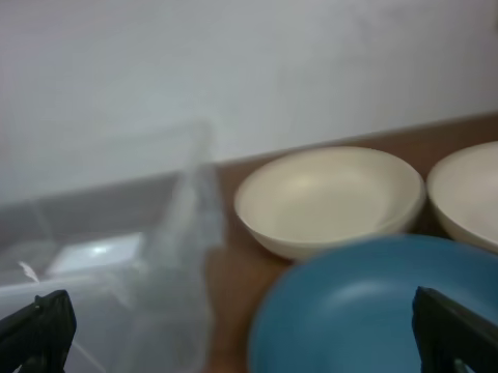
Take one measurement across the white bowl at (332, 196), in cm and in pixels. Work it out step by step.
Actual span ≈ 19.9 cm
Edges: (242, 222), (417, 173)
Apparent span = sqrt((417 - 242)^2 + (222 - 173)^2) = 182 px
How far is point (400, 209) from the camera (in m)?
0.363
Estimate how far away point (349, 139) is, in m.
0.599
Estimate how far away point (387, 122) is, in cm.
58.1
